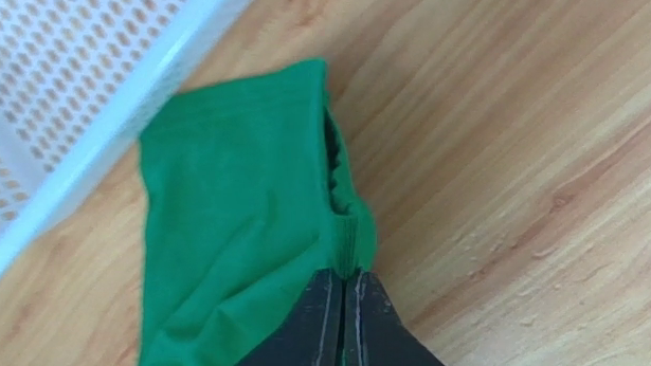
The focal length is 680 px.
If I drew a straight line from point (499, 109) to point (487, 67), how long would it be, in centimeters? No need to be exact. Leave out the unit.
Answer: 2
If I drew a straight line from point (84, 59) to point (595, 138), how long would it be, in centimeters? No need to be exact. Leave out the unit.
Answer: 31
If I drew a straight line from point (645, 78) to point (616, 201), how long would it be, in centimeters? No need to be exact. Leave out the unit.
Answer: 6
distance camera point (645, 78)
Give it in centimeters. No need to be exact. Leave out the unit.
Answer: 31
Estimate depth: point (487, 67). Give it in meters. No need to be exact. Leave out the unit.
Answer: 0.34
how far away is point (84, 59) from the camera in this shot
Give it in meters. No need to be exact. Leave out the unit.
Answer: 0.43
